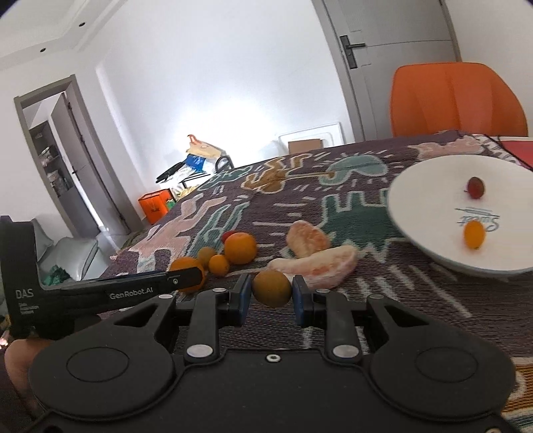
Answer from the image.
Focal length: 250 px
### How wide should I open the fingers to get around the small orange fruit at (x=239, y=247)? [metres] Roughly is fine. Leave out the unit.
0.04

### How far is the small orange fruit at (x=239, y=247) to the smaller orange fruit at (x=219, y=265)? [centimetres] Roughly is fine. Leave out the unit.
3

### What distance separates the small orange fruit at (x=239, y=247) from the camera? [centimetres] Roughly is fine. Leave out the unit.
27

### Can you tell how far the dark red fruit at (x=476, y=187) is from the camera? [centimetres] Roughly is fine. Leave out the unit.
21

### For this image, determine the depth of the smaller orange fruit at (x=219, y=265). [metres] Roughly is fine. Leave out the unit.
0.26

